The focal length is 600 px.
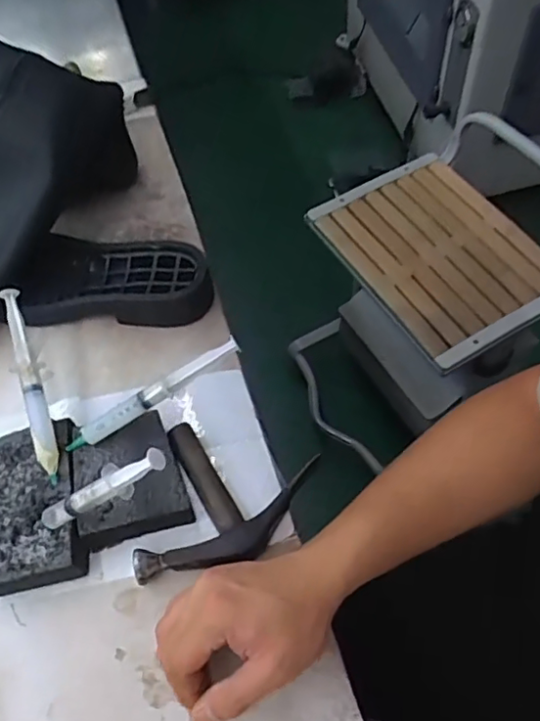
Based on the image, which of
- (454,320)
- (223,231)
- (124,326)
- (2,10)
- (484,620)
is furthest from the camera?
(223,231)

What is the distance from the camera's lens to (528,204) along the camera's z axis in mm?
1366

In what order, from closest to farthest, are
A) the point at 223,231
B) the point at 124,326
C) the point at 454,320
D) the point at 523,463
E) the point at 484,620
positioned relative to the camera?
the point at 523,463
the point at 484,620
the point at 124,326
the point at 454,320
the point at 223,231

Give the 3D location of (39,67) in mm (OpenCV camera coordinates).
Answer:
(-219, -278, 604)

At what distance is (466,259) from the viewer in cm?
98.0

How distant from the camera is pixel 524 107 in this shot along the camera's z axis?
4.605ft

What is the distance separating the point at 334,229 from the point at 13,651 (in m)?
0.79

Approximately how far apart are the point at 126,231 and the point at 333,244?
0.44m

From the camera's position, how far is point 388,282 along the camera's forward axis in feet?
3.13

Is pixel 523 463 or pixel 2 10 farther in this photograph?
pixel 2 10

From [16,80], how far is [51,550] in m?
0.44

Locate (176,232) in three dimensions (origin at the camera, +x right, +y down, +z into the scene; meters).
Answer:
(-0.102, -0.140, 0.680)

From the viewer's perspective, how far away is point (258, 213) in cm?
173.8

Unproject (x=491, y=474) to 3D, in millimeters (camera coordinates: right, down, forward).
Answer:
(177, 91, 467)

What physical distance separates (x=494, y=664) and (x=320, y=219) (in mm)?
746

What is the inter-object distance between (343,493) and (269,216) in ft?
2.83

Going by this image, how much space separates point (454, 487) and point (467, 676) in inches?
7.75

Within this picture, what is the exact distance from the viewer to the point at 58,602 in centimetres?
46.8

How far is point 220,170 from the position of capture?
1806 millimetres

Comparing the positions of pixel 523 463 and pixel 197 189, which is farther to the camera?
pixel 197 189

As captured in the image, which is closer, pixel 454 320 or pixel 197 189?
pixel 454 320

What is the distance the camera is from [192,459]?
1.683 ft

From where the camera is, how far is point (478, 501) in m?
0.46
